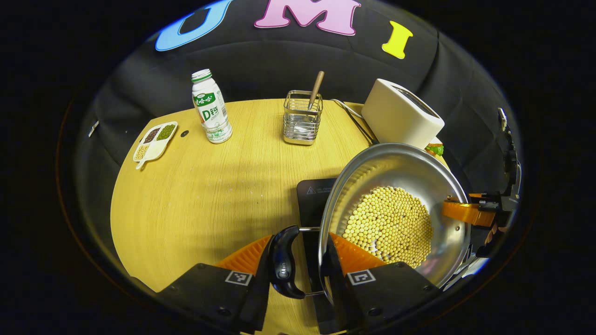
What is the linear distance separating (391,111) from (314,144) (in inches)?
8.61

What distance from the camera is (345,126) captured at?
39.5cm

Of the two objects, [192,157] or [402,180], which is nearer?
[402,180]

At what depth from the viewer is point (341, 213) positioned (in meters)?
0.174

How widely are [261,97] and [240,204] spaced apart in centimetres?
48.0

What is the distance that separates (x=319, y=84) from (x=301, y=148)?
174mm

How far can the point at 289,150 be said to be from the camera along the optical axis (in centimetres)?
32.4

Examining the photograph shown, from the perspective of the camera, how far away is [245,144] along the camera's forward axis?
1.073 ft

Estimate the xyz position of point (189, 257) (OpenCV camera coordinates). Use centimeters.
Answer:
(-19.1, 17.3, 16.3)

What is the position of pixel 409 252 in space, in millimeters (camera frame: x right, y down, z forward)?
(175, 147, 149)

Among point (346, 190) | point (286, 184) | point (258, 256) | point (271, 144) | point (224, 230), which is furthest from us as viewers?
point (271, 144)

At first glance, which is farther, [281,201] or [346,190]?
[281,201]

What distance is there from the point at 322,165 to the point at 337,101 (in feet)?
1.113

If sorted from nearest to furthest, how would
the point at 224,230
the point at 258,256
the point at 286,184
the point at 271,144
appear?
the point at 258,256
the point at 224,230
the point at 286,184
the point at 271,144

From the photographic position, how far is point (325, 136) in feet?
1.177

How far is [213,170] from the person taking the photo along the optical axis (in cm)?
27.8

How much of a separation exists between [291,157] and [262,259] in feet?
0.811

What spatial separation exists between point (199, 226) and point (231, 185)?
111mm

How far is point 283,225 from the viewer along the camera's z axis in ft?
0.736

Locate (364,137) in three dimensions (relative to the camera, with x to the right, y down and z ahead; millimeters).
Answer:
(179, -100, 369)

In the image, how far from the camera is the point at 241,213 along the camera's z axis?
232 millimetres

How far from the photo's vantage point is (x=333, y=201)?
0.130 m
